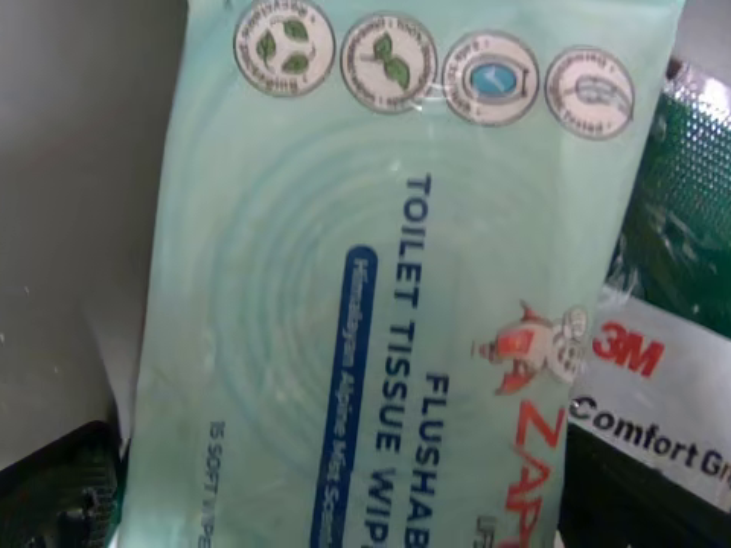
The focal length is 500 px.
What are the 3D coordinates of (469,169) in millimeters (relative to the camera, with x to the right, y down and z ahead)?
(14, -15, 71)

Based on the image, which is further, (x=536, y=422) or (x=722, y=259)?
(x=722, y=259)

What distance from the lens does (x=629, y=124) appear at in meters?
0.08

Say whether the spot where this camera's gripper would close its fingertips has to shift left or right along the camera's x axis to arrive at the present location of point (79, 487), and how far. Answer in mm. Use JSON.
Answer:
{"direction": "left", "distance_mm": 40}

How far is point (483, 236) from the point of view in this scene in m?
0.07

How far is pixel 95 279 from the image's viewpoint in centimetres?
8.5

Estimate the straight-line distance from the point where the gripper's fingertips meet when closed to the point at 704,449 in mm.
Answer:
87

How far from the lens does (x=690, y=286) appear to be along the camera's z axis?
0.360ft

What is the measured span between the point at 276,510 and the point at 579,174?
0.220 ft

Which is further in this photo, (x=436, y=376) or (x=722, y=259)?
(x=722, y=259)

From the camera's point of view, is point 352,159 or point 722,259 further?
point 722,259

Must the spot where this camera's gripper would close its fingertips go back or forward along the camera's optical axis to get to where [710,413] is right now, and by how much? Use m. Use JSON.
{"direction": "forward", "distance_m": 0.021}

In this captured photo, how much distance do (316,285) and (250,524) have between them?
3.8 centimetres

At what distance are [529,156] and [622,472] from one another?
0.05m

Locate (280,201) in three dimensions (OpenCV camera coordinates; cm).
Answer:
(-1.2, -1.0, 6.9)

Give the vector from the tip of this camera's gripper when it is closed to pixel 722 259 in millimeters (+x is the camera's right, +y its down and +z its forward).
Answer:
(84, -37, 16)

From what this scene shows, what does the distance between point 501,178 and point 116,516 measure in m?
0.09

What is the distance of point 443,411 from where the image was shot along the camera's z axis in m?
0.07

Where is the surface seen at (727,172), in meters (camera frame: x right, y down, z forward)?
(0.075, -0.021, 0.108)

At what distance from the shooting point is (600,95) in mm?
74

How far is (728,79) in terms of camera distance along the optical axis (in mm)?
104

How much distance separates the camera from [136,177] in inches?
3.32

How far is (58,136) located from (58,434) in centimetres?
5.4

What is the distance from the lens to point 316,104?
0.07 meters
